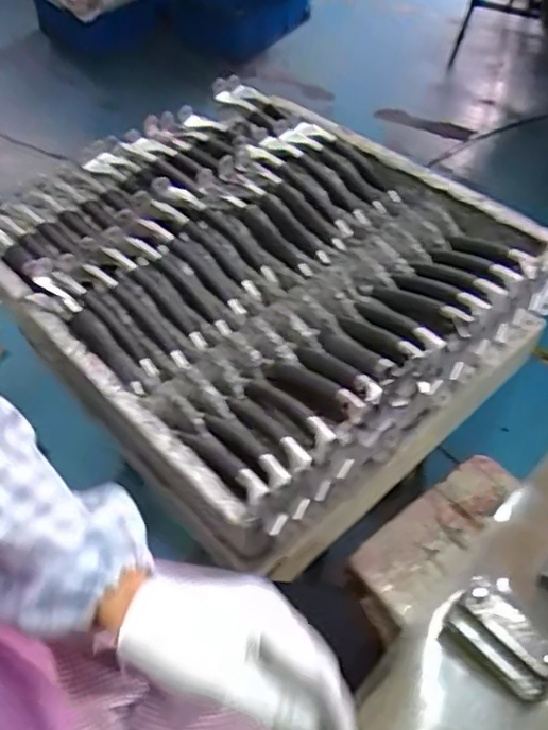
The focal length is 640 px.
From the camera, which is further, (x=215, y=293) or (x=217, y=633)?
(x=215, y=293)

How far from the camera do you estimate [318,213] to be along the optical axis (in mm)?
898

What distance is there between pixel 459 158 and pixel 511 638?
198.9cm

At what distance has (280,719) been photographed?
0.312 metres

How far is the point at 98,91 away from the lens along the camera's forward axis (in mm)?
2552

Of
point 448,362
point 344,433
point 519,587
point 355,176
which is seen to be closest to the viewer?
point 519,587

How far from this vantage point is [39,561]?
0.368m

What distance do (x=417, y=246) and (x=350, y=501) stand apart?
341 mm

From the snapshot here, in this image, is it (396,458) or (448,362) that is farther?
(396,458)

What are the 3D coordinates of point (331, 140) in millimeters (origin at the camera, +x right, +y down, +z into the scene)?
(84, -327, 950)

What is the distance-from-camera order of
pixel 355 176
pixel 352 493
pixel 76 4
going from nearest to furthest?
pixel 352 493 < pixel 355 176 < pixel 76 4

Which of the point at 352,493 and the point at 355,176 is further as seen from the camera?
the point at 355,176

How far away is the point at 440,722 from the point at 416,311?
45.5 cm

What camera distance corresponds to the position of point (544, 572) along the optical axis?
46.5 cm

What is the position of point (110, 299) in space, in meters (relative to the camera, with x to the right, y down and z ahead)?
(-0.198, -0.079, 0.780)

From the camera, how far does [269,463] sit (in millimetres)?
608

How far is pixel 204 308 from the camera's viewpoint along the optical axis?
0.804m

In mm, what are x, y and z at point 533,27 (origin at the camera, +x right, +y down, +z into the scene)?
(942, -1228, 2403)

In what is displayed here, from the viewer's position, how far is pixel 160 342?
30.49 inches

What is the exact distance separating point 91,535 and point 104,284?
19.27 inches

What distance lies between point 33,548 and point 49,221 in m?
0.602

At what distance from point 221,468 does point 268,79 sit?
1.952 metres

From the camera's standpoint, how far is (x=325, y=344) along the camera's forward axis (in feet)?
2.484
